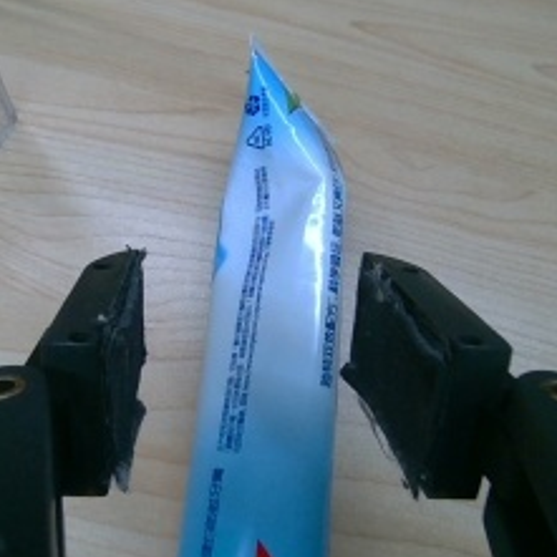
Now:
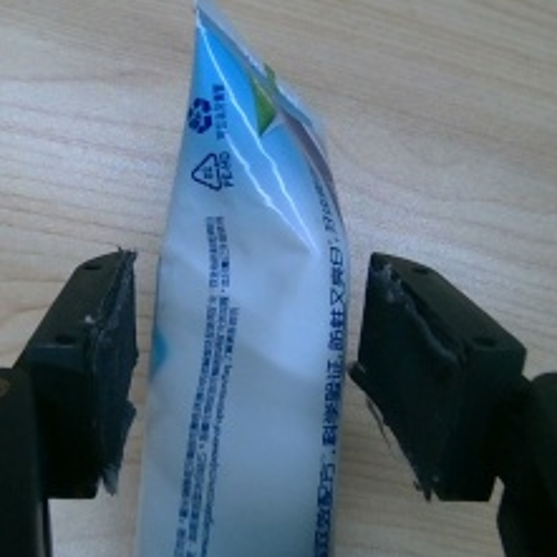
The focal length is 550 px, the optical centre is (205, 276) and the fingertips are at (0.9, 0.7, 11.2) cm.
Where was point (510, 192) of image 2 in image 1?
[471, 187]
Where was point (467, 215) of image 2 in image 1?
[440, 201]
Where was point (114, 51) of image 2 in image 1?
[191, 96]
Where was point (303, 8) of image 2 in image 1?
[323, 71]
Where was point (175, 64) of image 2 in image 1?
[232, 104]
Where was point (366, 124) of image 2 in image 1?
[366, 143]
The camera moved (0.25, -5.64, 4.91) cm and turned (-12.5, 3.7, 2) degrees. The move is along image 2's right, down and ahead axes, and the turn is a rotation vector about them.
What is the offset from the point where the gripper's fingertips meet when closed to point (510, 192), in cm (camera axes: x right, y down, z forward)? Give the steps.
In image 1: (471, 187)
Lens distortion: small
Without the rotation = (471, 187) rotated by (12.5, -3.7, -2) degrees = (438, 53)
Shift in y = 53 − 192 = -139 px
Pixels from centre = 53 − 276 = -223 px
Depth = (focal length × move down − pixels from centre × move ahead) ÷ shift = (550 × (-5.64) − (-223) × 4.91) ÷ (-139) = (-3102 − (-1094.93)) ÷ (-139) = -2007.07 ÷ (-139) = 14.4 cm
Right of the camera = (x − centre x) × depth ÷ focal length = (510 − 205) × 14.4 ÷ 550 = 8.0 cm
Down from the camera = (y − centre y) × depth ÷ focal length = (192 − 276) × 14.4 ÷ 550 = -2.2 cm
From the fingertips = (right, down, depth) − fingertips = (8.0, -2.2, 14.4) − (0.9, 0.7, 11.2) = (7.1, -2.9, 3.2) cm
Would the fingertips close on that exact spot? no
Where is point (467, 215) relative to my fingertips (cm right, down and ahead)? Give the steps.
In image 1: (440, 201)
Lens distortion: small
Without the rotation = (440, 201) rotated by (12.5, -3.7, -2) degrees = (406, 69)
Shift in y = 69 − 215 = -146 px
Pixels from centre = 69 − 276 = -207 px
Depth = (focal length × move down − pixels from centre × move ahead) ÷ shift = (550 × (-5.64) − (-207) × 4.91) ÷ (-146) = (-3102 − (-1016.37)) ÷ (-146) = -2085.63 ÷ (-146) = 14.3 cm
Right of the camera = (x − centre x) × depth ÷ focal length = (467 − 205) × 14.3 ÷ 550 = 6.8 cm
Down from the camera = (y − centre y) × depth ÷ focal length = (215 − 276) × 14.3 ÷ 550 = -1.6 cm
From the fingertips = (right, down, depth) − fingertips = (6.8, -1.6, 14.3) − (0.9, 0.7, 11.2) = (5.9, -2.3, 3.1) cm
Would the fingertips close on that exact spot? no
